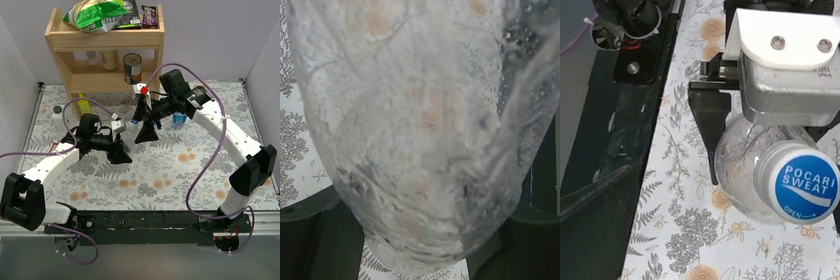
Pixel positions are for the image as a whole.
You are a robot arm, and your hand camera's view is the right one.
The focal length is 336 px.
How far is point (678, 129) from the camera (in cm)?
47.4
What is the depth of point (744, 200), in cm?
17.3
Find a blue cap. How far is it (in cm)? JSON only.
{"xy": [805, 186], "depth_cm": 12.4}
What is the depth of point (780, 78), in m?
0.130
